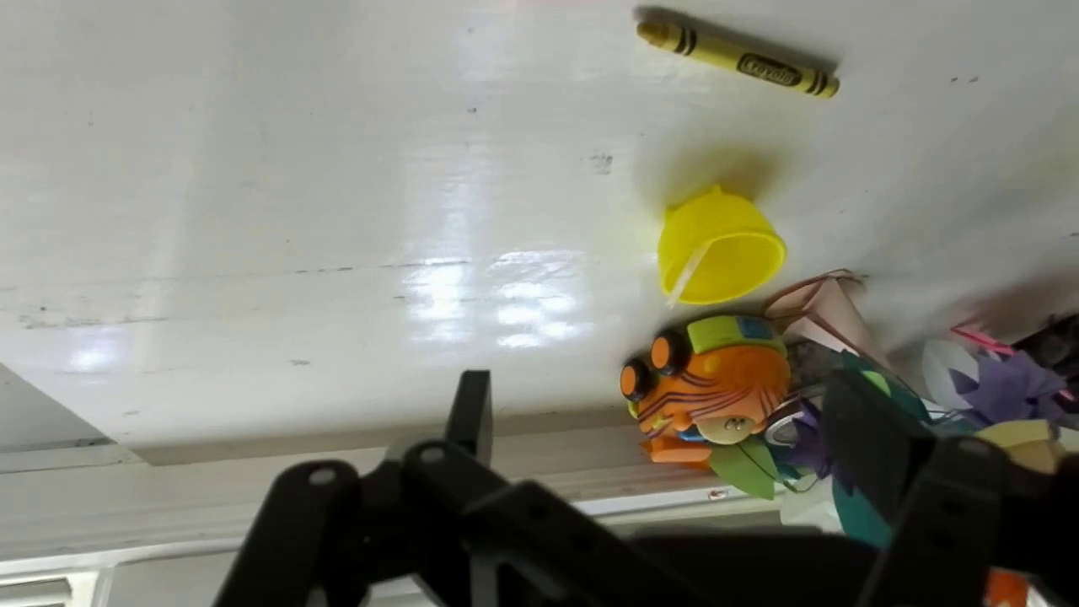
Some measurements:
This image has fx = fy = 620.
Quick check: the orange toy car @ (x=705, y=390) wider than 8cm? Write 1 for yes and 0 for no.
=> 1
